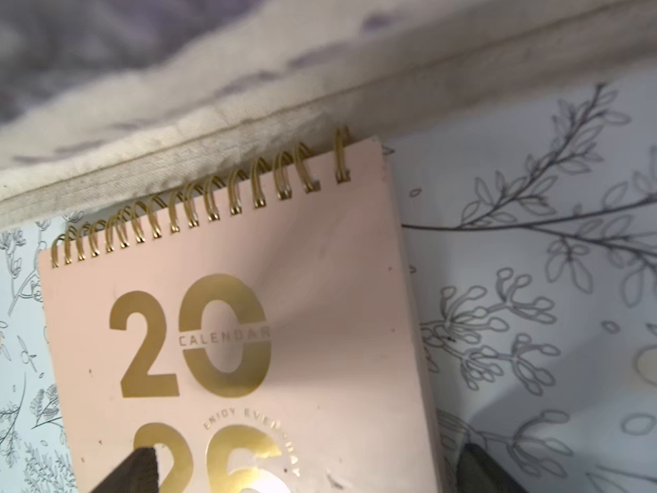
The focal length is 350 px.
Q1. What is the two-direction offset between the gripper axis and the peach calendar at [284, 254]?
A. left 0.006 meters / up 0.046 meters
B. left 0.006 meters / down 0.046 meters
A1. A

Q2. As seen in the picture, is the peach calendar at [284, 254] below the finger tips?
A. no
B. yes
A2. A

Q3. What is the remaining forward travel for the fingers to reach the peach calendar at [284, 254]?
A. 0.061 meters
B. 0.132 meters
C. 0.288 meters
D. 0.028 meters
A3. D

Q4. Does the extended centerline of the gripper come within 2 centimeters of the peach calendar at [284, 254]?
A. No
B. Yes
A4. A

